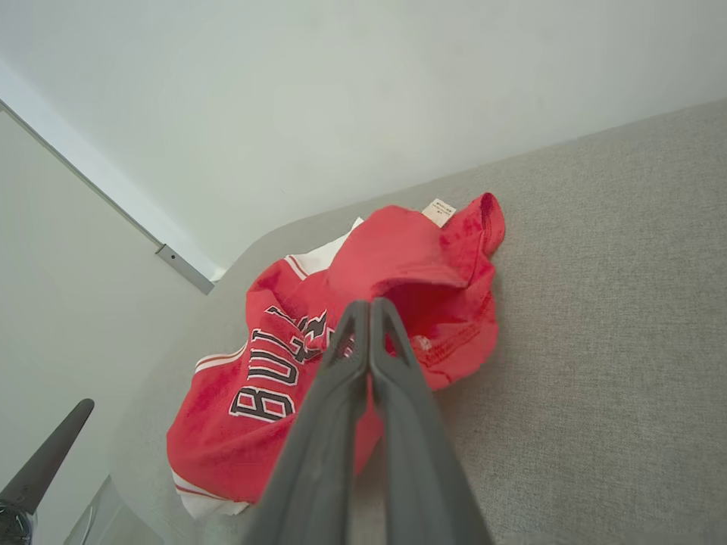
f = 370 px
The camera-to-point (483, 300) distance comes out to 10.4 in.
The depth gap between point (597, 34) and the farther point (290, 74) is 9.0 in.
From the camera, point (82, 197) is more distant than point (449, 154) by 18.3 in.
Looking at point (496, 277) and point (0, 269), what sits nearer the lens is point (496, 277).
